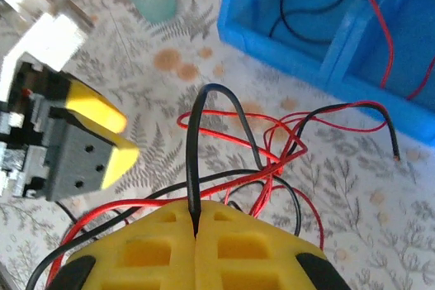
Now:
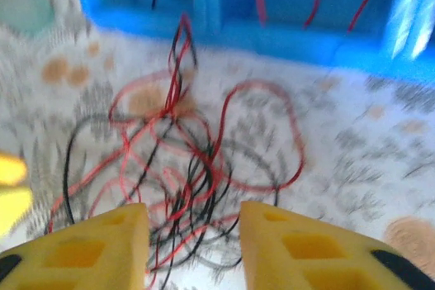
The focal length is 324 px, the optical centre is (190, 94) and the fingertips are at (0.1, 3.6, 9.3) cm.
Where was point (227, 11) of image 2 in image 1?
[350, 67]
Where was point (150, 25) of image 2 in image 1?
[266, 52]
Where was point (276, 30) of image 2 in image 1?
[392, 98]
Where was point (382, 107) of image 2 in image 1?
out of view
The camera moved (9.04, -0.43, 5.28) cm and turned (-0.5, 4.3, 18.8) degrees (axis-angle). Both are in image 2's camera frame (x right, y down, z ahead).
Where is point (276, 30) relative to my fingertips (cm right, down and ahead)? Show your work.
In image 1: (392, 98)
Lens distortion: small
With the camera's turn undone = (392, 98) rotated by (0.5, -4.3, -18.8) degrees = (351, 36)
Parallax in x = 351 − 276 = 75 px
Pixels from centre = 351 − 190 = 161 px
Depth = (focal length × move right − pixels from centre × move ahead) ÷ parallax = (324 × 9.04 − 161 × 5.28) ÷ 75 = (2928.96 − 850.08) ÷ 75 = 2078.88 ÷ 75 = 27.7 cm
Right of the camera = (x − centre x) × depth ÷ focal length = (276 − 190) × 27.7 ÷ 324 = 7.4 cm
Down from the camera = (y − centre y) × depth ÷ focal length = (30 − 94) × 27.7 ÷ 324 = -5.5 cm
From the fingertips = (right, down, depth) − fingertips = (7.4, -5.5, 27.7) − (0.1, 3.6, 9.3) = (7.3, -9.1, 18.4) cm
If I closed now, would that point be between the fingertips? no
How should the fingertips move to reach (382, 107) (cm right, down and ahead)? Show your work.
In image 1: out of view, so can't triangulate
Depth by eye ≈ 27.4 cm
Right of the camera ≈ 16.5 cm
Down from the camera ≈ 1.1 cm
From the fingertips = (right, down, depth) − fingertips = (16.5, 1.1, 27.4) − (0.1, 3.6, 9.3) = (16.4, -2.5, 18.1) cm
If I closed now, would that point be between the fingertips? no
